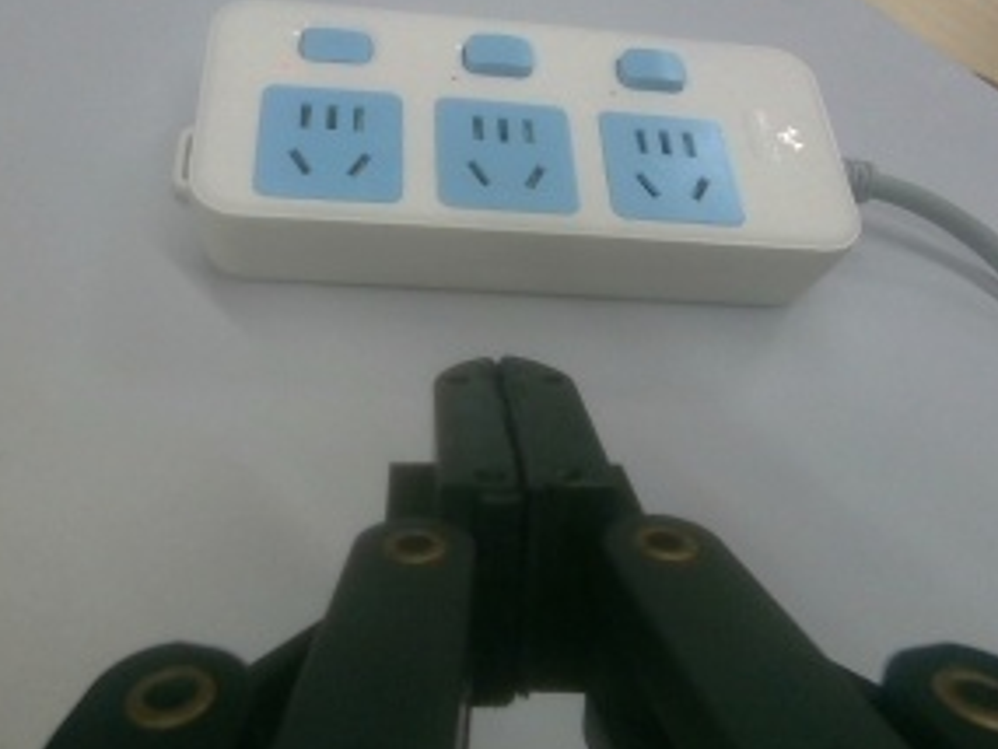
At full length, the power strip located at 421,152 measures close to 17 centimeters.
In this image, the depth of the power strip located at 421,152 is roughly 18 centimeters.
